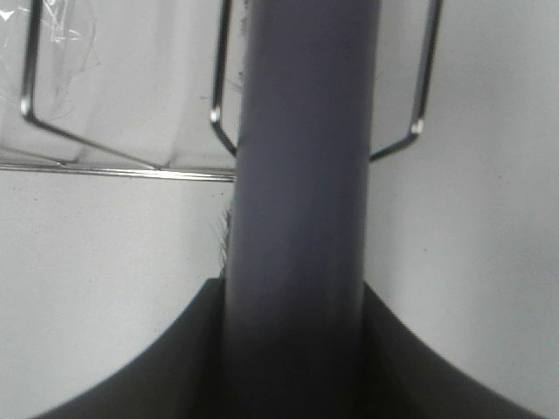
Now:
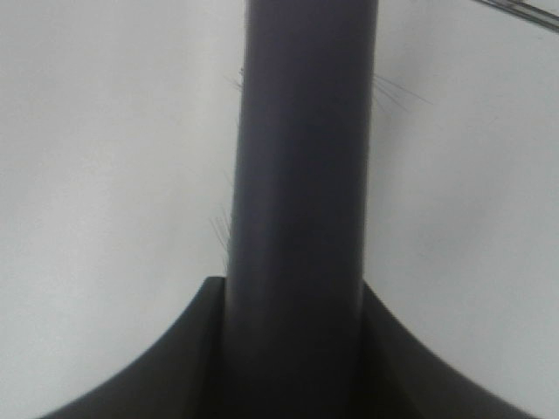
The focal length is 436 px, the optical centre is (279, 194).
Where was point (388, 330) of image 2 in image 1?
on the gripper
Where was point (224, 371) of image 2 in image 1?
on the gripper
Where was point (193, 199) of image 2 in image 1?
out of view
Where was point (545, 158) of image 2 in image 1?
hidden
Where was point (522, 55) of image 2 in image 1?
[215, 226]
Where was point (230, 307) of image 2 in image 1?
on the gripper
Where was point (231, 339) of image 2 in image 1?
on the gripper
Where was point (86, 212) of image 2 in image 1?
out of view
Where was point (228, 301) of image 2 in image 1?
on the gripper
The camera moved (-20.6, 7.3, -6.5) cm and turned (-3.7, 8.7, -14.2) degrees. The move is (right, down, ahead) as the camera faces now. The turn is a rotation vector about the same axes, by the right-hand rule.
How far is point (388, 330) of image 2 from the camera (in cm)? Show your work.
Match in image 1: it moves with the camera, so can't triangulate
Depth ~ 8.8 cm
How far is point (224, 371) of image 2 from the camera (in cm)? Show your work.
Match in image 1: it moves with the camera, so can't triangulate
Depth ~ 8.8 cm
